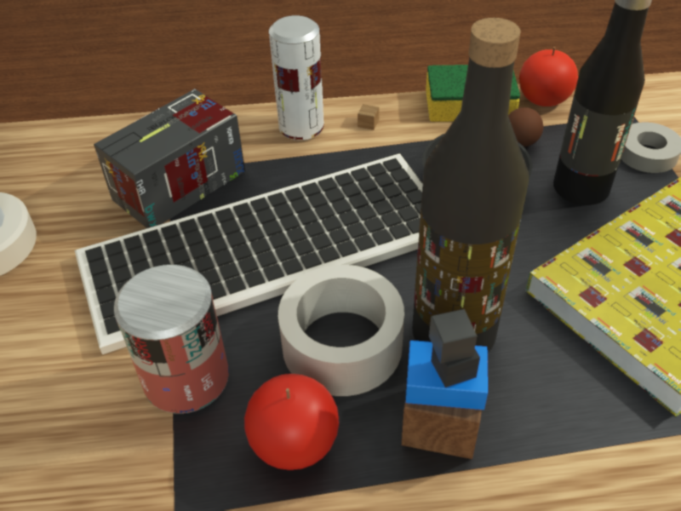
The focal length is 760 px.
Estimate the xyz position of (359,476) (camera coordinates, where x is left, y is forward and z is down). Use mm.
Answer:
(-15, 591, 172)

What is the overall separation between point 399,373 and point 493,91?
27.3cm

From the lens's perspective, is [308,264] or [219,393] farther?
[308,264]

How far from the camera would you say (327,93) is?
228.9cm

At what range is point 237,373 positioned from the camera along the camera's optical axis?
66.0 centimetres

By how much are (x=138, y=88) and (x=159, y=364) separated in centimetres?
191.0

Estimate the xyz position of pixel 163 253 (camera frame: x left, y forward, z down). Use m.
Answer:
(0.172, 0.740, -0.002)

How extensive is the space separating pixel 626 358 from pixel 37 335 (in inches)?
20.57

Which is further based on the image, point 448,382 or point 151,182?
point 151,182

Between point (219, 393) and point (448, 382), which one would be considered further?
point (219, 393)

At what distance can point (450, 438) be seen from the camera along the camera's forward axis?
1.912 feet

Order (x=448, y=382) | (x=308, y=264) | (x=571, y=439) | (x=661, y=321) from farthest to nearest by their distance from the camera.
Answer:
(x=308, y=264) → (x=661, y=321) → (x=571, y=439) → (x=448, y=382)

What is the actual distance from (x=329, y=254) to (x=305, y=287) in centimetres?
7.8

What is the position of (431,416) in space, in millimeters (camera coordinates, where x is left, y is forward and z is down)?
(-68, 568, 121)

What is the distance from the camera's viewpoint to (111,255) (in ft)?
2.431

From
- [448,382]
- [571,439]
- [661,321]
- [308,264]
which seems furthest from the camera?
[308,264]

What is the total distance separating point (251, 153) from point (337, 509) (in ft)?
1.436

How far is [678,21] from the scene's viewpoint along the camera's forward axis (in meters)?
2.521

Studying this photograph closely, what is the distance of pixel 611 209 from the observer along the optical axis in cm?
78.9

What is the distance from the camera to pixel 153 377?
594 millimetres

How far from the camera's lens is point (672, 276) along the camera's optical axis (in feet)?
2.262

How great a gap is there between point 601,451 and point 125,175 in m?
0.501

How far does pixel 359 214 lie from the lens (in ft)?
2.524
